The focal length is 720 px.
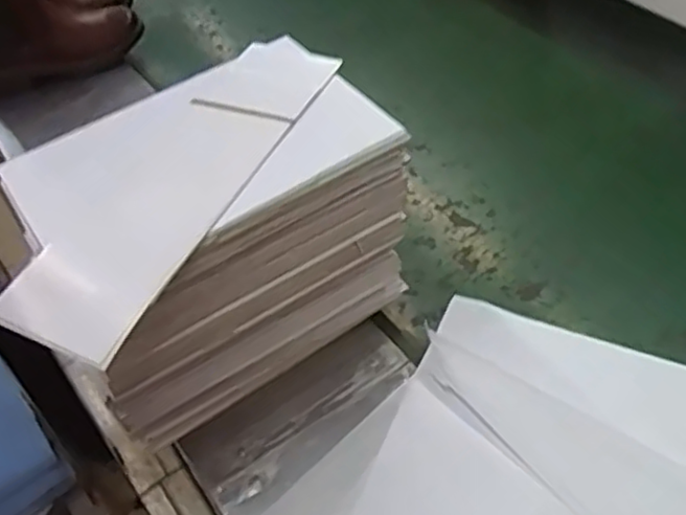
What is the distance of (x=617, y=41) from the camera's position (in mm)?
1163

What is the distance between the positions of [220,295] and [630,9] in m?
0.933

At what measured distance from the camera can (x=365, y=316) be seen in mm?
748

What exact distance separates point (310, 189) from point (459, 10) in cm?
89.0

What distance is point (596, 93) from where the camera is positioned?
1.120 m

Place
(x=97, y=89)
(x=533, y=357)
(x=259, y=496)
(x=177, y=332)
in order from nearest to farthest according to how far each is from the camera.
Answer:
(x=177, y=332)
(x=259, y=496)
(x=533, y=357)
(x=97, y=89)

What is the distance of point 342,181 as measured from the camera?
0.601 meters

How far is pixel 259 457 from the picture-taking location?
66.8 cm

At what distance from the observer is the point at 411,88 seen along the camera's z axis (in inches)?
50.03

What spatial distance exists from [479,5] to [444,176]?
52.0 cm

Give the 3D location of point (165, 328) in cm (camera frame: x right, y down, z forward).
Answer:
(-14.2, 5.7, 57.8)

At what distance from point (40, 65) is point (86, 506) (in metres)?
0.667

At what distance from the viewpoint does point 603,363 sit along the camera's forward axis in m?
0.712

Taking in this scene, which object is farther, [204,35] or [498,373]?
[204,35]

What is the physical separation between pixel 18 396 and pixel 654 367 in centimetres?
72.3

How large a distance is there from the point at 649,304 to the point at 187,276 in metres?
0.569

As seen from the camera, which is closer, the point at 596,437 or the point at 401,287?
the point at 596,437

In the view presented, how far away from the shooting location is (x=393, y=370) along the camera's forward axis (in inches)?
28.47

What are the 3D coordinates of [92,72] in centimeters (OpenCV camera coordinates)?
(-39.6, -29.2, 113.9)

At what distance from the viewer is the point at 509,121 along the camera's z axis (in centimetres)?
112.0

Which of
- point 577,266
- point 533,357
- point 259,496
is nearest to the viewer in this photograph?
point 259,496

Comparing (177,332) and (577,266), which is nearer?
(177,332)

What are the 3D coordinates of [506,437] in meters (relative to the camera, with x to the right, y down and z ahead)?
(0.151, 0.166, 0.663)
